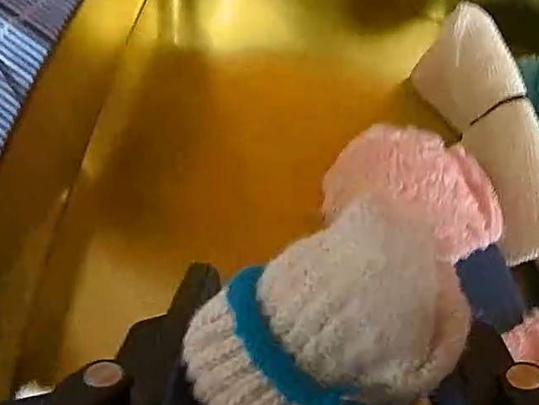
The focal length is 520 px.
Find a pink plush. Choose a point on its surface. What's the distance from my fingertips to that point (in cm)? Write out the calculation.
Where the fingertips would meet: at (312, 275), depth ≈ 13.1 cm
Pink plush: at (403, 166), depth ≈ 15.8 cm
Ahead = object depth − fingertip depth = 15.8 − 13.1 = 2.7 cm
Right of the fingertips ≈ 2.8 cm
Down from the fingertips ≈ -2.7 cm
Distance = √(ahead² + right² + down²) = √(2.7² + 2.8² + (-2.7)²) = 4.7 cm
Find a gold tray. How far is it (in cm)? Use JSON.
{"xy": [250, 26], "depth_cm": 22.4}
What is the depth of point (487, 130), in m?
0.185
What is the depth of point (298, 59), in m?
0.222
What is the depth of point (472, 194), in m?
0.162
